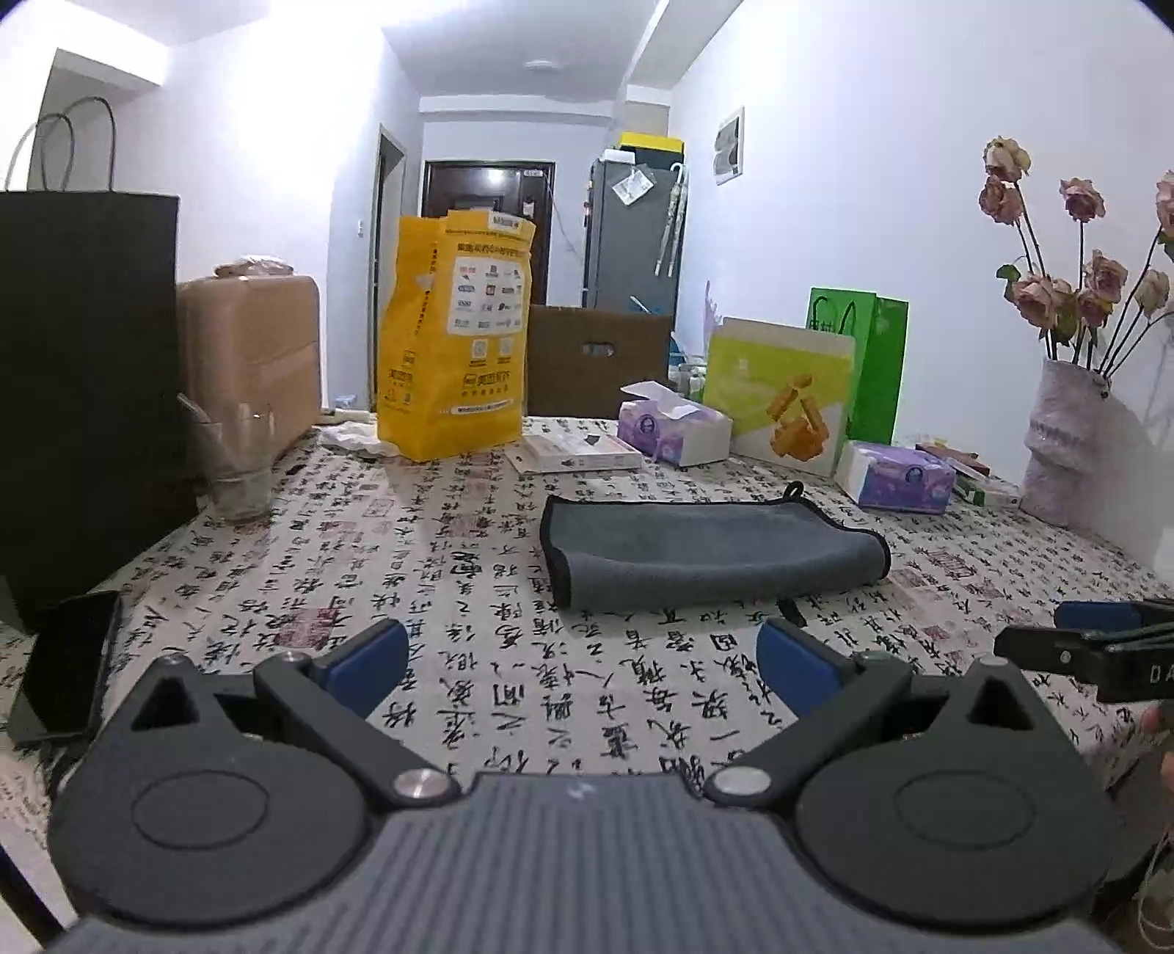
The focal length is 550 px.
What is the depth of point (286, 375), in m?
0.606
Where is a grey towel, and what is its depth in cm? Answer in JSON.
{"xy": [748, 544], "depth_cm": 45.2}
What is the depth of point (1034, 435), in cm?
61.2
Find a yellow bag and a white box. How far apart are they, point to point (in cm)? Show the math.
Yellow bag: pixel (458, 310), depth ≈ 59.7 cm
White box: pixel (540, 452), depth ≈ 64.1 cm
Difference in the image plane ≈ 18.8 cm
Depth difference = 64.1 - 59.7 = 4.4 cm
Straight-line distance = √(difference in the image plane² + depth difference²) = √(18.8² + 4.4²) = 19.3 cm
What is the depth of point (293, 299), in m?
0.606
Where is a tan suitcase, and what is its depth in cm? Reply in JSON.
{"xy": [246, 332], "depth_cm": 48.5}
